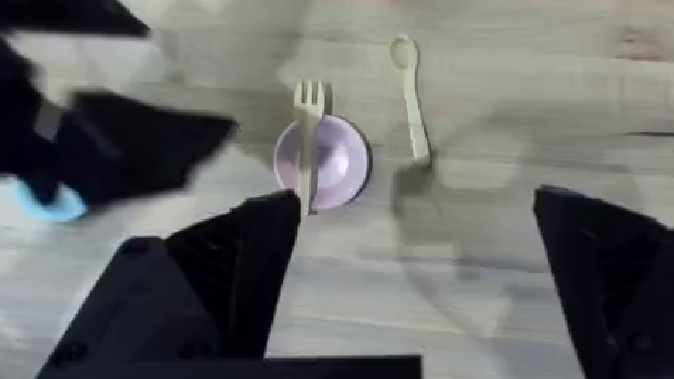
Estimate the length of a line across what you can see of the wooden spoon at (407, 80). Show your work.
Actual size ~ 10.9 cm
Endpoints: (402, 34), (418, 164)
Apparent size = sqrt((418 - 402)**2 + (164 - 34)**2) = 131 px
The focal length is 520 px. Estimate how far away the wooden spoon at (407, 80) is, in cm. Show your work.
Depth = focal length * actual size / apparent size = 520 * 10.9 / 131 = 43.3 cm
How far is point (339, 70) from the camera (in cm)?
43.6
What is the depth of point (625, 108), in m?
0.418
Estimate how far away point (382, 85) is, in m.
0.433
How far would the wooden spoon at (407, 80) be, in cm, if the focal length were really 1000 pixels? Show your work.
Depth = focal length * actual size / apparent size = 1000 * 10.9 / 131 = 83.2 cm
